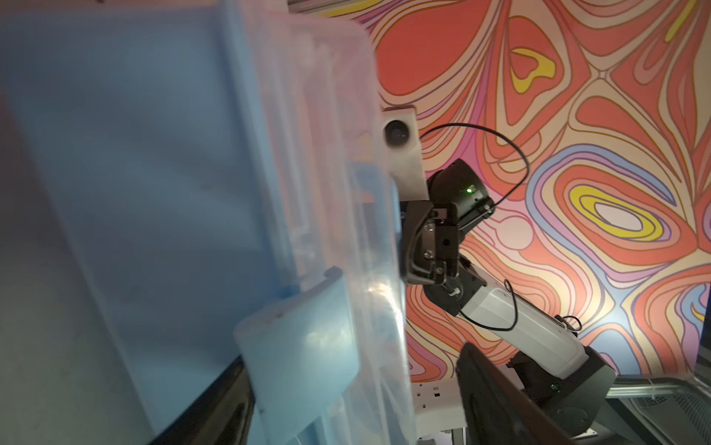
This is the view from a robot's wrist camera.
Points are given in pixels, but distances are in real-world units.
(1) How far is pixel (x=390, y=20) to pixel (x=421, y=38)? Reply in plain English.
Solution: ~84 millimeters
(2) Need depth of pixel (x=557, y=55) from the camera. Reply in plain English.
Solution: I'd say 565 millimeters.
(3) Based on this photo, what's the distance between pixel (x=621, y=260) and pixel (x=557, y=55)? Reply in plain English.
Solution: Estimated: 498 millimeters.
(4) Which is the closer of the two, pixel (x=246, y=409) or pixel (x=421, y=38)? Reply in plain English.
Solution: Pixel (x=246, y=409), I think.
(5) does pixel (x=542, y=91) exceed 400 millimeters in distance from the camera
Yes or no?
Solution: Yes
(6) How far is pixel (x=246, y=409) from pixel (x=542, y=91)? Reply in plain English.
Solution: They're about 763 millimeters apart.
